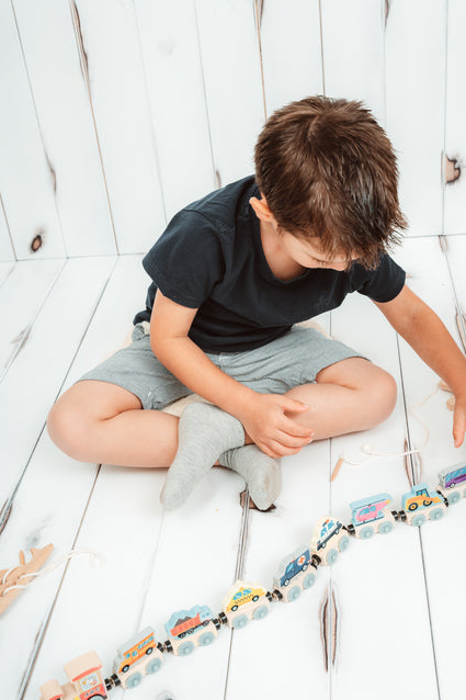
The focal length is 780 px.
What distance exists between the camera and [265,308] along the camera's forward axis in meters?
1.01

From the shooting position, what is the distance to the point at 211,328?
3.51ft

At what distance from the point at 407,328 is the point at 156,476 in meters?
0.39

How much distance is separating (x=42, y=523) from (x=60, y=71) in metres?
0.96

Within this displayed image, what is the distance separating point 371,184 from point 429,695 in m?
0.48

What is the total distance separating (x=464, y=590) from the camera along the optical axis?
81cm

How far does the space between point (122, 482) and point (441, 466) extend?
410 mm

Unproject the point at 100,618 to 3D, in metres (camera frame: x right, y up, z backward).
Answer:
(-0.14, -0.28, -0.82)

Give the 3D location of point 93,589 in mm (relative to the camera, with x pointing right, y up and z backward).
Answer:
(-152, -261, -859)

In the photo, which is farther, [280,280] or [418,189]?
[418,189]

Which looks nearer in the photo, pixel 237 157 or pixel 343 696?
pixel 343 696

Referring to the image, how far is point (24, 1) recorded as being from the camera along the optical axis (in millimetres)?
1482

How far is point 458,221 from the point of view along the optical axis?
1.61m

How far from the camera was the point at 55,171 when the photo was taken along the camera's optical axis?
1649 mm

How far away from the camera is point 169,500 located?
91 cm

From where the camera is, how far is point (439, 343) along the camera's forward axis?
1.03 m

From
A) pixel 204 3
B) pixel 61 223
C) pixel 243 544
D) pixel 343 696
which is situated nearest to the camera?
pixel 343 696

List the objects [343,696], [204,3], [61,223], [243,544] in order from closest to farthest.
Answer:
[343,696]
[243,544]
[204,3]
[61,223]

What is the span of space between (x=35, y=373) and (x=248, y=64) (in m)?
0.71

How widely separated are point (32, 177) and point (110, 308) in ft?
1.29

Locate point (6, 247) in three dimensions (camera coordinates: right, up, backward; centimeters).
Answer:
(-51, 23, -175)

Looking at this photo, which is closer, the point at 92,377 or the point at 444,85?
the point at 92,377

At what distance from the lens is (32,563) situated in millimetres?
888
